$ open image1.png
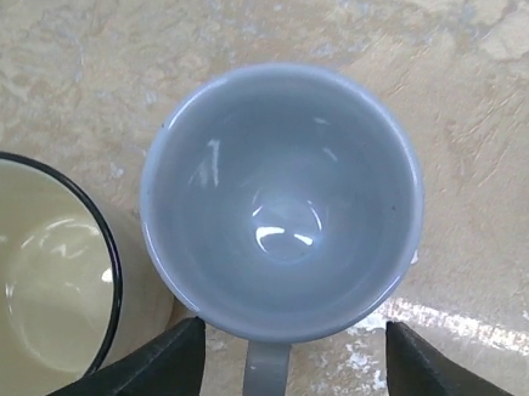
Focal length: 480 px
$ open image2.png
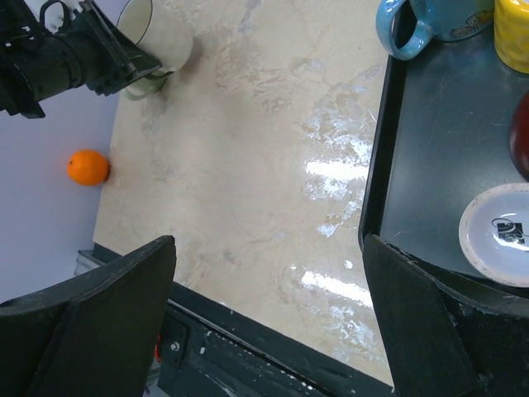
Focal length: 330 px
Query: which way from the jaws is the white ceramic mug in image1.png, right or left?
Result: left
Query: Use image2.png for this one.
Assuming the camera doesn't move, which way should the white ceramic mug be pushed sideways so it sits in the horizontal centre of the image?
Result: right
